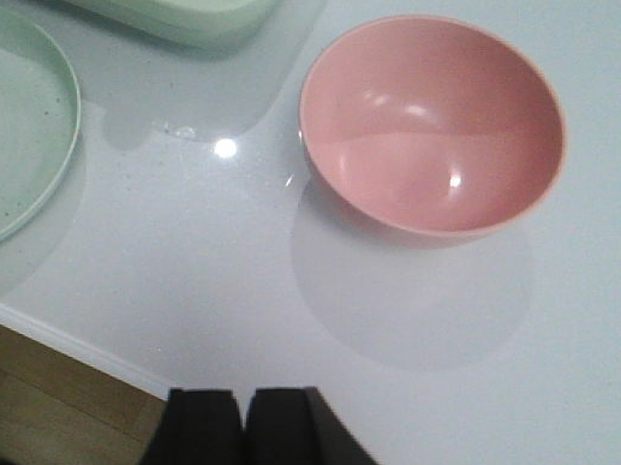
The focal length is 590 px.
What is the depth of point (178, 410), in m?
0.10
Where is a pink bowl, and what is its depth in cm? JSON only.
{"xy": [433, 125], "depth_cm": 35.5}
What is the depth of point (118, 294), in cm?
32.4
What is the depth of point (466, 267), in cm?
33.5
